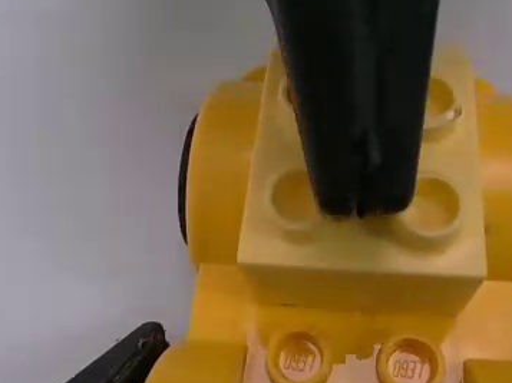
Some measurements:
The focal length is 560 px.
Input: how far to strafe and how far to raise or lower to aim at the paler yellow brick at <363, 266>
Reply in plain English.
Output: To face the paler yellow brick at <363, 266> head-on, the hand should translate 0.1 in right and 1.1 in up.
